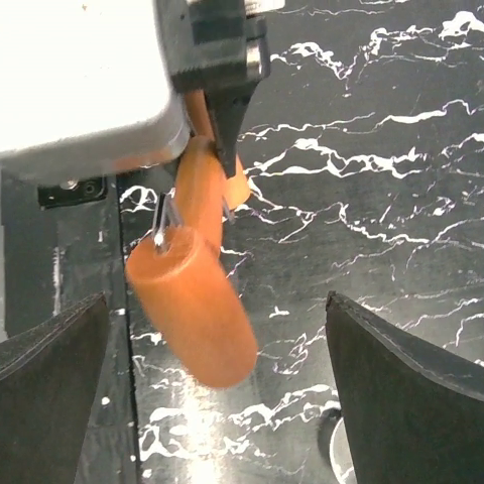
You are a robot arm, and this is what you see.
To reach the wooden roller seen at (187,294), which is stationary, would the orange wooden handle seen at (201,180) move closer to the camera or farther from the camera?
=> Closer
With an aperture of 2 inches, is the gripper wide enough for the wooden roller?
=> Yes
To bring the orange wooden handle over to the wooden roller, does the robot need to move it down or up in the image?
=> Down
